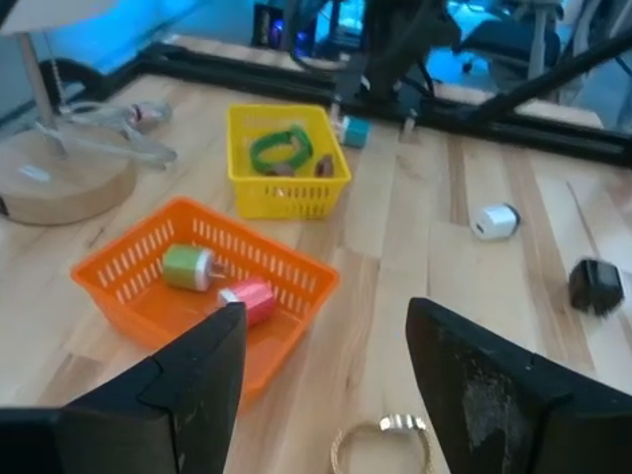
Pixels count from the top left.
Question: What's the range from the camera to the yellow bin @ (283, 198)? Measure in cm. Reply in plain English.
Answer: Looking through the camera, the yellow bin @ (283, 198) is about 41.7 centimetres away.

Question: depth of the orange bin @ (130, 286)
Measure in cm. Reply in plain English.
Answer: The camera sees the orange bin @ (130, 286) at a depth of 32.7 centimetres.

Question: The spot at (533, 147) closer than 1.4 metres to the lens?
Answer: yep

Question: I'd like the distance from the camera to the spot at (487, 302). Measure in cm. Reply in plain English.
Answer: The estimated depth of the spot at (487, 302) from the camera is 38.8 centimetres.

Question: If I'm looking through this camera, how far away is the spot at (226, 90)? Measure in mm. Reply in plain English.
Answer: The spot at (226, 90) lies at roughly 655 millimetres from the camera.

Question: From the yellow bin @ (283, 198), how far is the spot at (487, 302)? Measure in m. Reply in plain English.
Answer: Going straight from the yellow bin @ (283, 198) to the spot at (487, 302) covers 0.207 metres.

